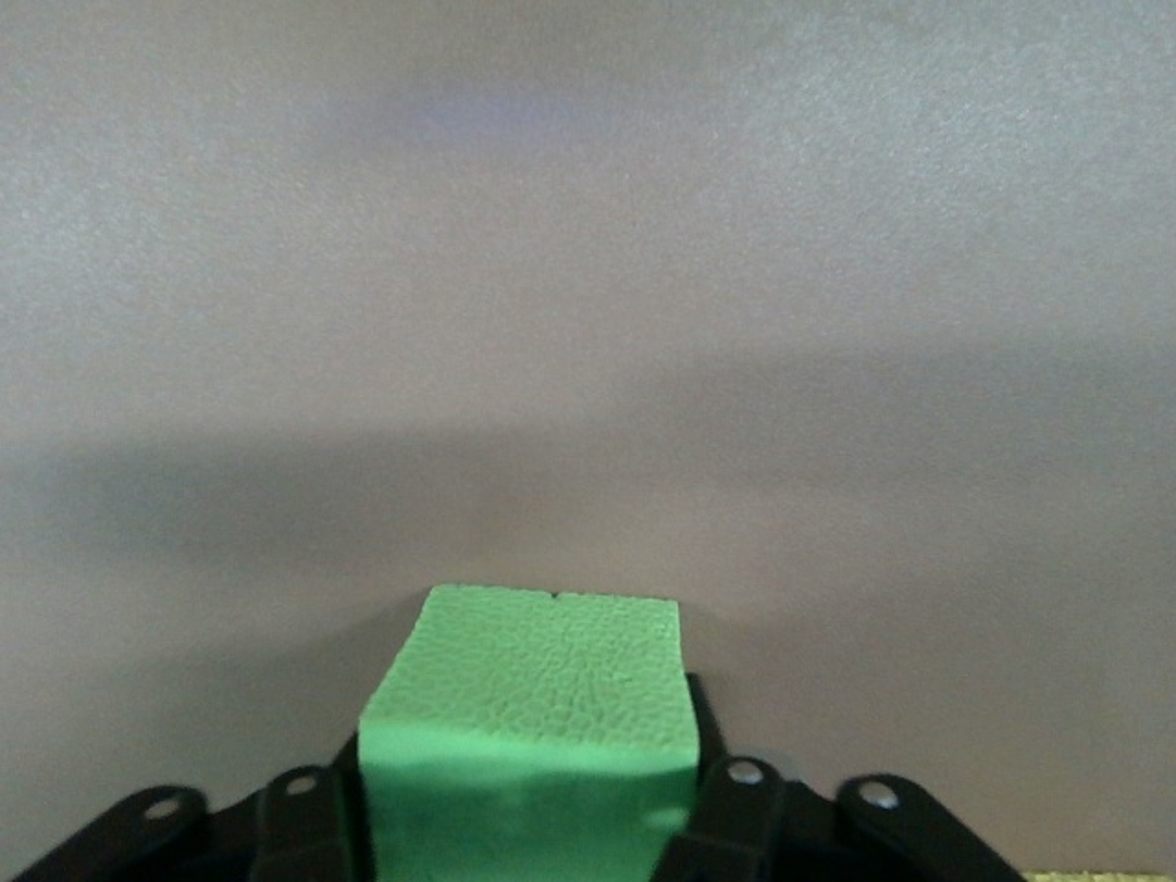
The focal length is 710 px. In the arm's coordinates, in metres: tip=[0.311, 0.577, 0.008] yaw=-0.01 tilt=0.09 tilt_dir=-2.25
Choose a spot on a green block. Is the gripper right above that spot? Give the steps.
Green block: pixel (528, 730)
Going straight down, the gripper lands at: (545, 702)
Offset right in the image ≈ 0.003 m
Offset up in the image ≈ 0.021 m, after correcting for the viewing angle (in raw pixels, the point is below the landing spot)
Image right, in the arm's axes = (cos(yaw), sin(yaw)) = (cos(-0.01), sin(-0.01)) = (1.000, -0.010)
Image up, in the arm's axes = (-sin(yaw), cos(yaw)) = (0.010, 1.000)
Move = offset right × image right + offset up × image up = 0.003 × (1.000, -0.010) + 0.021 × (0.010, 1.000) = (0.003, 0.021) m
Target = tip + move = (0.311, 0.577) + (0.003, 0.021) = (0.314, 0.598) m
Length of the move = √(0.003² + 0.021²) = 0.021 m
Lined up (within 0.02 m)? 0.021 ≥ 0.02, so no
